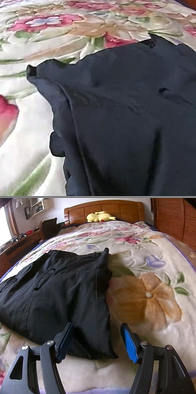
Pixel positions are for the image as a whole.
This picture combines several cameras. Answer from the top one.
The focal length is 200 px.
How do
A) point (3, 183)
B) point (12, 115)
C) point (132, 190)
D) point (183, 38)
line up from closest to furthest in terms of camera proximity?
point (132, 190), point (3, 183), point (12, 115), point (183, 38)

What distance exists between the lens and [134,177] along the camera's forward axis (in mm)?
114

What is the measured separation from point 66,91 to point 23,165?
0.07 m

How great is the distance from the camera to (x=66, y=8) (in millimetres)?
699

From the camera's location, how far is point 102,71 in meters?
0.24

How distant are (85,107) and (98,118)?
0.01 m

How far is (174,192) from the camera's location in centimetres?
10.9

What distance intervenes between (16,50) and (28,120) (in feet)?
0.69

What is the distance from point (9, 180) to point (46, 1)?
852mm

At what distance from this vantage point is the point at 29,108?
0.23 m

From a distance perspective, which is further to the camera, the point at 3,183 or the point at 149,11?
the point at 149,11

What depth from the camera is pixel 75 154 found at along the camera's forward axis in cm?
11.8

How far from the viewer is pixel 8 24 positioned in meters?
0.52

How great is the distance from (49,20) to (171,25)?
14.59 inches

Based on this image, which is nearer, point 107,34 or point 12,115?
point 12,115

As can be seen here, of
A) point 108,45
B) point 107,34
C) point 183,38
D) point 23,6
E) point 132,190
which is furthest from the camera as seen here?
point 23,6

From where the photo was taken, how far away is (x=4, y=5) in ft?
2.48

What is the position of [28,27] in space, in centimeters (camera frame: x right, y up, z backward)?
(-17.2, 19.4, -49.1)

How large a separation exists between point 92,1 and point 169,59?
0.71 metres

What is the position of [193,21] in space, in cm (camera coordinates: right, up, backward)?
(39.7, 34.5, -75.1)

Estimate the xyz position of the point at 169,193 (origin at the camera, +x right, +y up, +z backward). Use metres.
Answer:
(0.045, -0.055, -0.109)

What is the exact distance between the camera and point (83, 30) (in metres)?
0.47

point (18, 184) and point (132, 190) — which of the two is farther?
point (18, 184)
